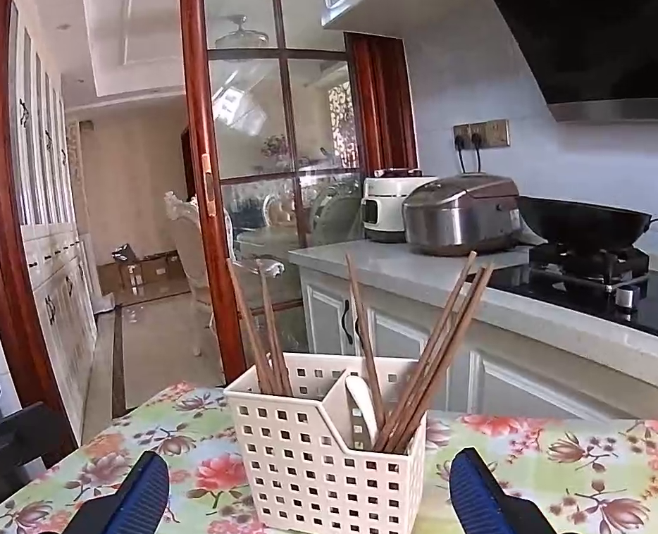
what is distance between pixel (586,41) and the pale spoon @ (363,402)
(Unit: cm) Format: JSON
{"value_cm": 96.2}

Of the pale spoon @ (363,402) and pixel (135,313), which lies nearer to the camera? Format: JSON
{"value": "pale spoon @ (363,402)"}

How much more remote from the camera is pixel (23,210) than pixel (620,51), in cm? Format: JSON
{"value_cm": 82.8}

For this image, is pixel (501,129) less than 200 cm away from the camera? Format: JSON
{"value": true}

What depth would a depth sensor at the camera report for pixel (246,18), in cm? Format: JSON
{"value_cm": 148.7}

